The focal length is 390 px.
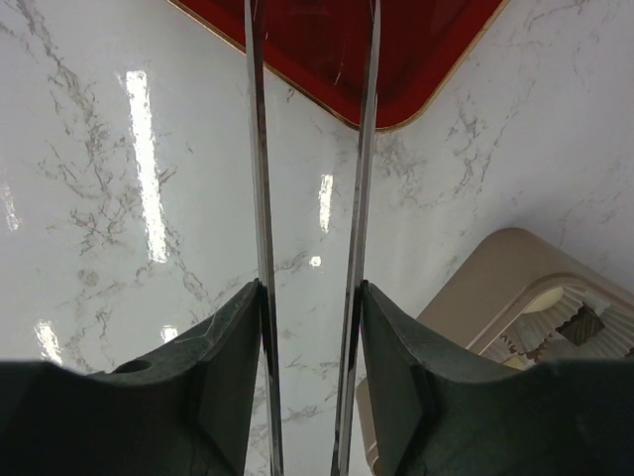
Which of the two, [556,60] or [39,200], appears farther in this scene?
[39,200]

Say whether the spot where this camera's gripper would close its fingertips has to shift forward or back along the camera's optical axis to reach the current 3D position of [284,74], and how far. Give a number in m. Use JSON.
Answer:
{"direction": "forward", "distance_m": 0.028}

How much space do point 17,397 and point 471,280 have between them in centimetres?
23.9

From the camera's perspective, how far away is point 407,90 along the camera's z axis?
0.194 meters

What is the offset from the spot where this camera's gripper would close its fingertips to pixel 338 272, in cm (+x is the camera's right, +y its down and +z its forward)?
(1.7, 0.1, 10.2)

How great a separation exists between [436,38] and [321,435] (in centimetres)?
30.4

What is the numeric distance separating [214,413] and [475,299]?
18.9cm

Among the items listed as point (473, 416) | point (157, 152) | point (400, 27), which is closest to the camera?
point (473, 416)

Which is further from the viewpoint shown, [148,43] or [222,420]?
[148,43]

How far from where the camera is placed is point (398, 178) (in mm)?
224

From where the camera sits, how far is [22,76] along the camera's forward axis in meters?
0.191

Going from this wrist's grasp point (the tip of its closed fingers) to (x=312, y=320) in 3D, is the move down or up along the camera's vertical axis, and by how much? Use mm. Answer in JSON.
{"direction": "down", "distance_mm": 36}

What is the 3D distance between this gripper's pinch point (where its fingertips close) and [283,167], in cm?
9.3

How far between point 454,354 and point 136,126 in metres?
0.194

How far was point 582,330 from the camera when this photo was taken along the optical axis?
26.2 centimetres

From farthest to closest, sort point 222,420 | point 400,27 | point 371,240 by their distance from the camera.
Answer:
1. point 371,240
2. point 400,27
3. point 222,420

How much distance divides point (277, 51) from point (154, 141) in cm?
8.2

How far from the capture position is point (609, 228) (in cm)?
24.4

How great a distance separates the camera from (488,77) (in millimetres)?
200

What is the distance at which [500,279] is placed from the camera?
216 mm

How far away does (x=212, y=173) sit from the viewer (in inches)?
8.57

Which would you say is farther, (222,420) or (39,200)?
(39,200)

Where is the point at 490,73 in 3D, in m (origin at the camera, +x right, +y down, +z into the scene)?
(0.091, -0.086, 0.200)

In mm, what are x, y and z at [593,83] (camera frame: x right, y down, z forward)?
(148, -82, 204)

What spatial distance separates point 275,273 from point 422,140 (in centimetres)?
12.0

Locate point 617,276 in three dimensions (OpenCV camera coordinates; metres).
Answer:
(0.207, 0.025, 0.262)

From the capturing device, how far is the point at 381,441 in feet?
0.337
